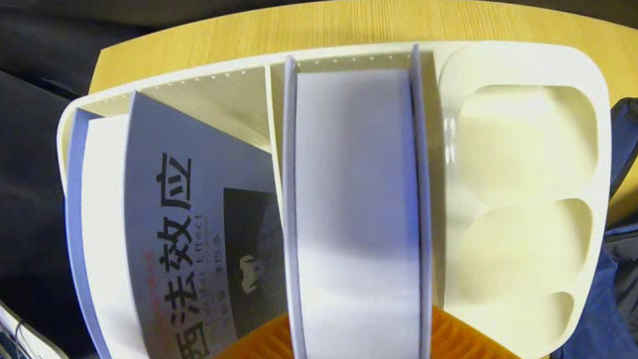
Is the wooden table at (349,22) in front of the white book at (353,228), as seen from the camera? No
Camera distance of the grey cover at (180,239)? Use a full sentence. From where the picture was taken, the grey cover at (180,239) is about 0.106 meters away.
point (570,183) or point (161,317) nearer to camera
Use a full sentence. Between point (570,183) and point (161,317), the one that comes first in depth is point (161,317).
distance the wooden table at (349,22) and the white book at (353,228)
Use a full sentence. In the real scene, the wooden table at (349,22) and the white book at (353,228) are separated by 0.299 meters, point to point.
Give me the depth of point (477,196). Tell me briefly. The depth at point (477,196) is 0.128 meters.
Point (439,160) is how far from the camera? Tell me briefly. In camera coordinates, point (439,160) has a depth of 0.126 meters.
